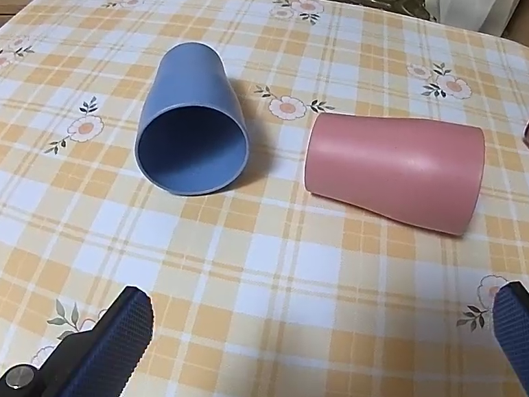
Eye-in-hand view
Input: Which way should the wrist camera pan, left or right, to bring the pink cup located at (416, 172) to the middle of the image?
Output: Right
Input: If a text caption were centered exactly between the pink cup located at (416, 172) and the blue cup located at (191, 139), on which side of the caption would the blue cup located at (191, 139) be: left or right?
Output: Left
